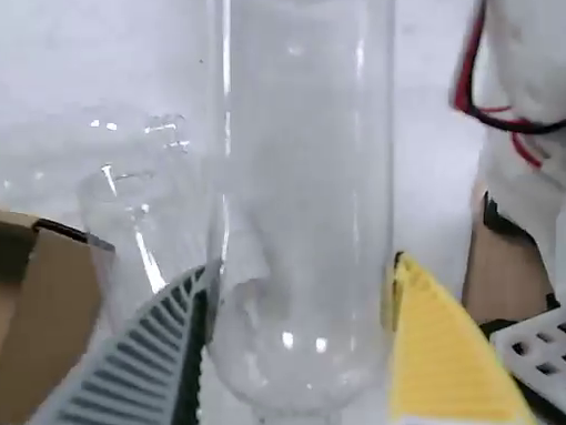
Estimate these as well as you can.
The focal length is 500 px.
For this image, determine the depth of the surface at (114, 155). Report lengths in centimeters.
26.2 centimeters or so.
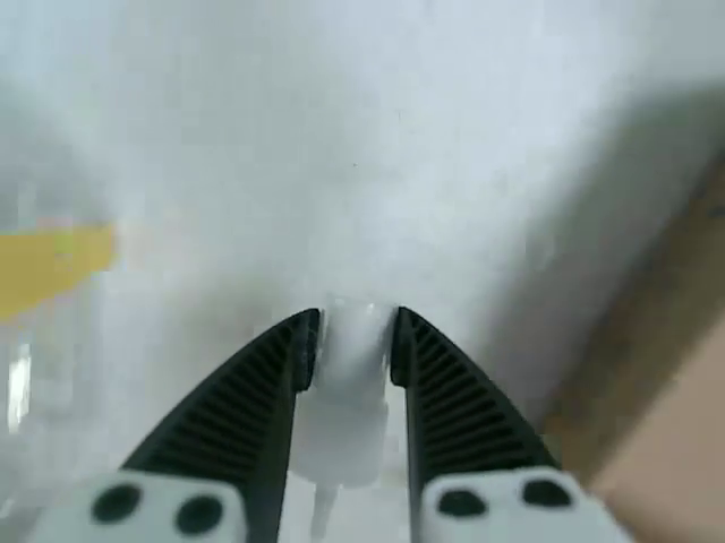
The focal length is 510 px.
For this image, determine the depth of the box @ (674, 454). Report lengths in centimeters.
17.3 centimeters or so.
